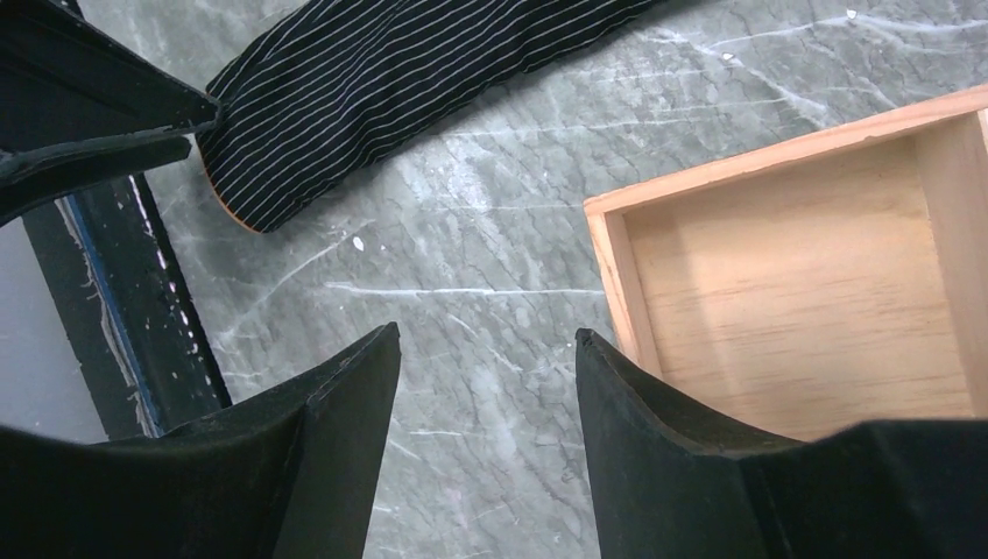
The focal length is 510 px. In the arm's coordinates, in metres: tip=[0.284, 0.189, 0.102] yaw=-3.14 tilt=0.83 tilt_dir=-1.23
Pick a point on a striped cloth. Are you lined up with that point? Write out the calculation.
Striped cloth: pixel (365, 66)
Spot straight below the gripper: (561, 298)
Error right in the picture ~ -0.084 m
Error up in the picture ~ 0.105 m
Picture right, in the arm's axes = (cos(yaw), sin(yaw)) = (cos(-3.14), sin(-3.14)) = (-1.000, -0.002)
Picture up, in the arm's axes = (-sin(yaw), cos(yaw)) = (0.002, -1.000)
Move = error right * picture right + error up * picture up = -0.084 * (-1.000, -0.002) + 0.105 * (0.002, -1.000) = (0.084, -0.105) m
New position = tip + move = (0.284, 0.189) + (0.084, -0.105) = (0.368, 0.084) m
Distance to move = sqrt(0.084**2 + (-0.105)**2) = 0.134 m
Lined up (within 0.02 m)? 0.134 >= 0.02, so no
